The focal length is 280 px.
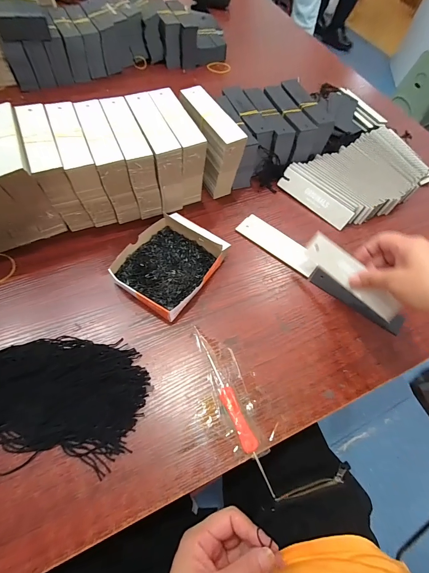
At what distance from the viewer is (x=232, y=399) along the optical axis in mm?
307

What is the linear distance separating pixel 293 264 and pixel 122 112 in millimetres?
304

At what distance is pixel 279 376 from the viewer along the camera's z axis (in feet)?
1.07

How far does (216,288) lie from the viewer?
37.4 centimetres

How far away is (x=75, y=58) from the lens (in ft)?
1.78

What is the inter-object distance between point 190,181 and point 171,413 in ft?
0.98

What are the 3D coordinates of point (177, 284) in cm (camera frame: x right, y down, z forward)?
(-4.8, -0.2, 36.5)

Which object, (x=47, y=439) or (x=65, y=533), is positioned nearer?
(x=65, y=533)

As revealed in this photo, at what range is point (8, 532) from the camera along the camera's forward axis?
24.4cm

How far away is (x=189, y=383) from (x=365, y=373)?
0.21 meters

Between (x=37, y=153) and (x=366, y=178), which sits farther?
(x=366, y=178)

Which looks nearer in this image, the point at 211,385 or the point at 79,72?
the point at 211,385

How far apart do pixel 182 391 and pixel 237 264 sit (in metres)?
0.18

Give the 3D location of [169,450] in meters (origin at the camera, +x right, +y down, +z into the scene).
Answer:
(-0.045, 0.164, 0.282)

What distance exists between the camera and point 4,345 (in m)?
0.31

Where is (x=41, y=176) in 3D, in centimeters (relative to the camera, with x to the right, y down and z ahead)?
(-19.3, -12.2, 31.4)

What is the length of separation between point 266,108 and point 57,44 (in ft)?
1.33

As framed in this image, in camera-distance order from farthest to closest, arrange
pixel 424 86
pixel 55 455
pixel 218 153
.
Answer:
pixel 424 86, pixel 218 153, pixel 55 455

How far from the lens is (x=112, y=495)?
0.26 m

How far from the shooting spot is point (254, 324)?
0.35 meters

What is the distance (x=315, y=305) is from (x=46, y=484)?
34.9 cm

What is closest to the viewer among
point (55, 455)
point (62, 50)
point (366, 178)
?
point (55, 455)

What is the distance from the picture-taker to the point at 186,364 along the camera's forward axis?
12.79 inches
